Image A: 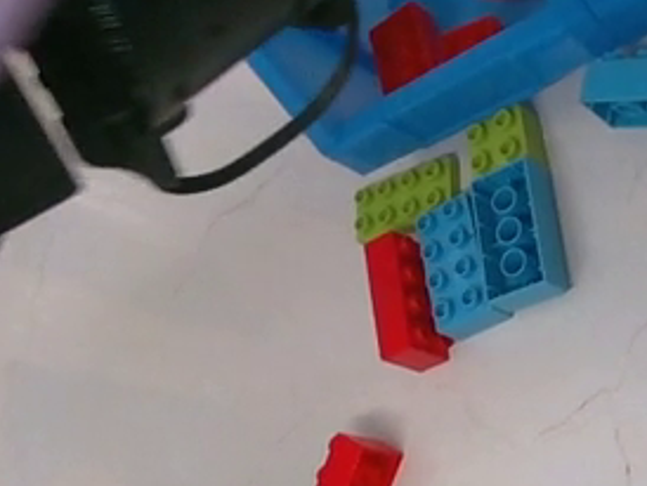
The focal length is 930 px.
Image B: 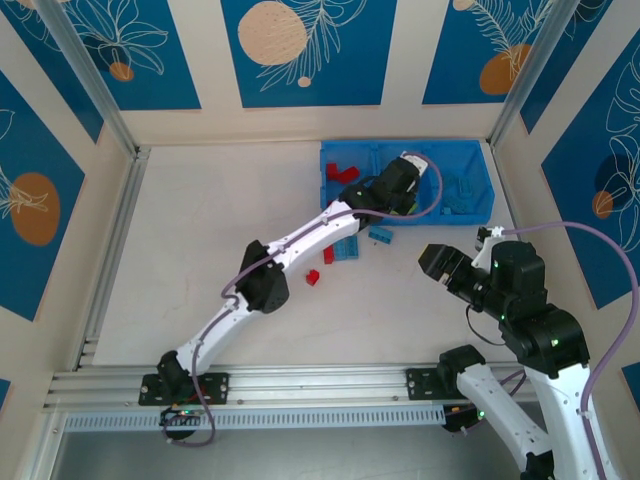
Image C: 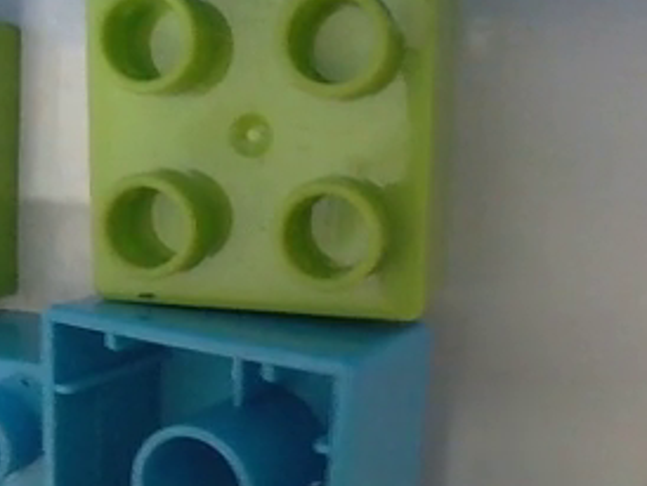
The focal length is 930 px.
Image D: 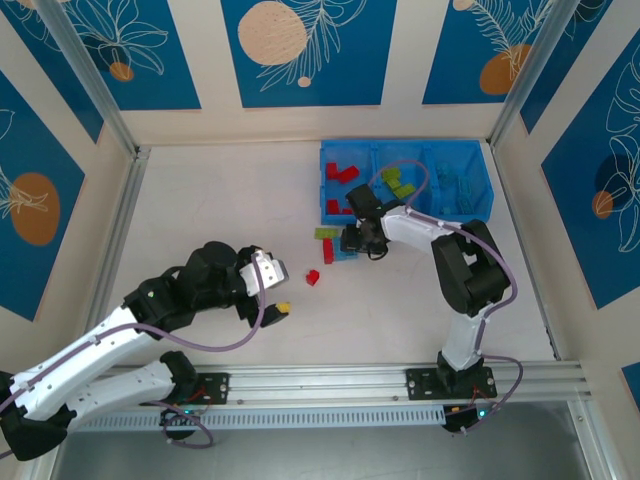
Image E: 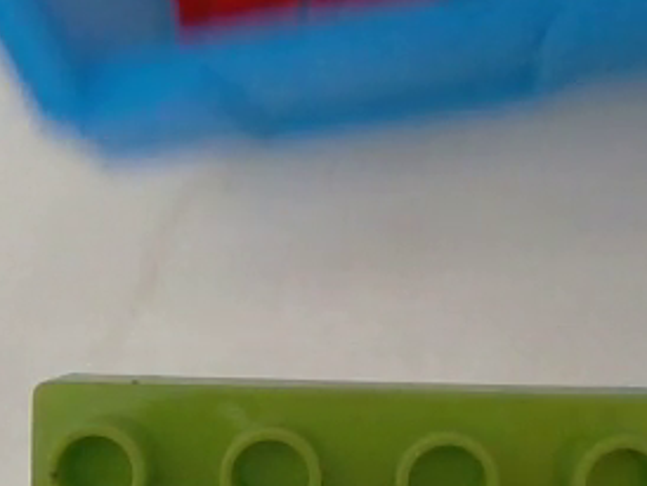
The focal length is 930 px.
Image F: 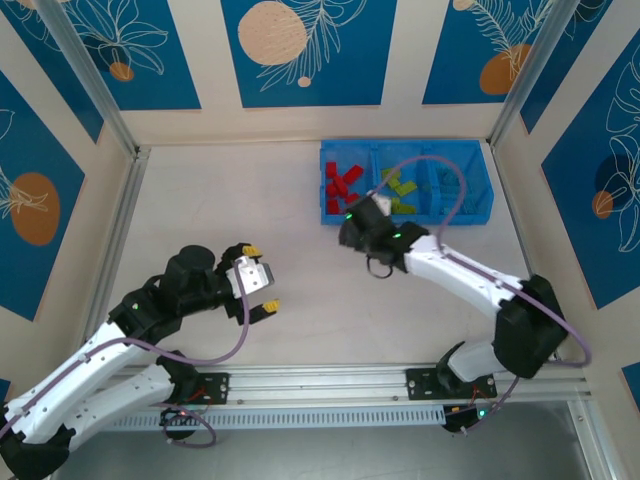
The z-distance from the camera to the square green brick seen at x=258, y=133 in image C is 8 centimetres.
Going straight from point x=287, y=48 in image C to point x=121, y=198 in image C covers 2 centimetres.
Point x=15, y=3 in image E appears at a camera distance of 19 centimetres.
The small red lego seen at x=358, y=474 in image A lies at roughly 43 centimetres from the camera.
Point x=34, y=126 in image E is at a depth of 28 centimetres.
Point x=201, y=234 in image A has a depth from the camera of 62 centimetres.
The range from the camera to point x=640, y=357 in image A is 38 centimetres.
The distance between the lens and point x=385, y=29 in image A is 51 centimetres.
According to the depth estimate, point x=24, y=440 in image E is 26 centimetres from the camera.
